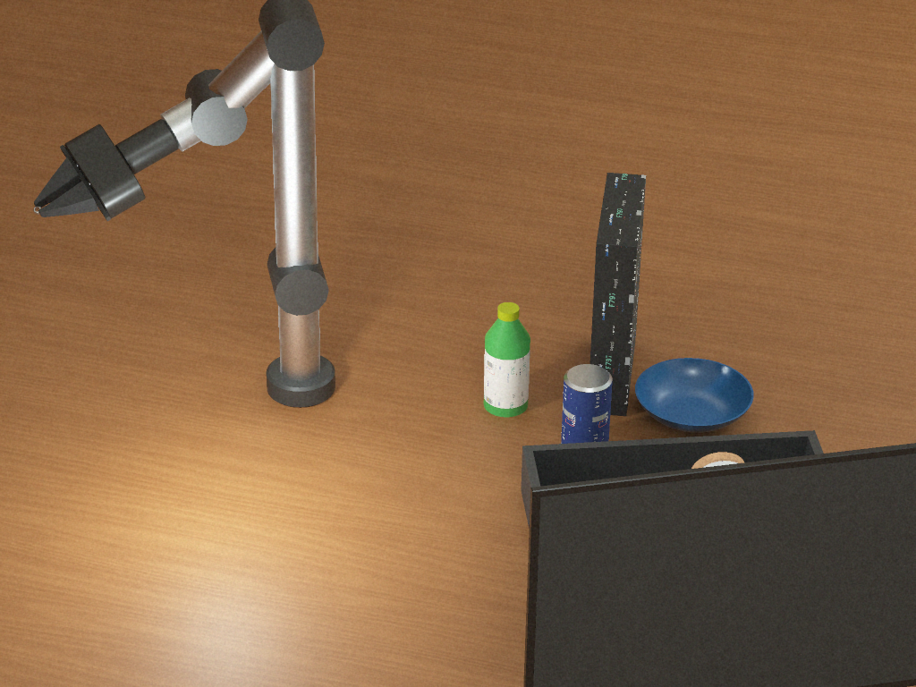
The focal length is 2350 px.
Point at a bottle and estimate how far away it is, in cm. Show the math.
Pixel: (506, 364)
Edge pixels: (485, 358), (529, 360)
Apparent size = √((529 - 485)² + (360 - 358)²) = 44 px
True size ≈ 6.1 cm
Distance from the camera = focal length × true size / apparent size = 2350 × 6.1 / 44 = 325.8 cm
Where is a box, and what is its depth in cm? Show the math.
Pixel: (618, 283)
Edge pixels: (610, 373), (623, 173)
Apparent size = √((623 - 610)² + (373 - 173)²) = 200 px
True size ≈ 28.5 cm
Distance from the camera = focal length × true size / apparent size = 2350 × 28.5 / 200 = 334.9 cm
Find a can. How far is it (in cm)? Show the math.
Pixel: (586, 404)
Edge pixels: (585, 442), (588, 364)
Apparent size = √((588 - 585)² + (442 - 364)²) = 78 px
True size ≈ 10.7 cm
Distance from the camera = focal length × true size / apparent size = 2350 × 10.7 / 78 = 322.4 cm
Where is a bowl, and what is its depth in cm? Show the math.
Pixel: (694, 394)
Edge pixels: (637, 395), (753, 395)
Apparent size = 753 - 637 = 116 px
True size ≈ 16.4 cm
Distance from the camera = focal length × true size / apparent size = 2350 × 16.4 / 116 = 332.2 cm
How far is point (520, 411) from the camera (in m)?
3.35
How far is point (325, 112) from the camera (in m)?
4.09
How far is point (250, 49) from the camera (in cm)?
309.1
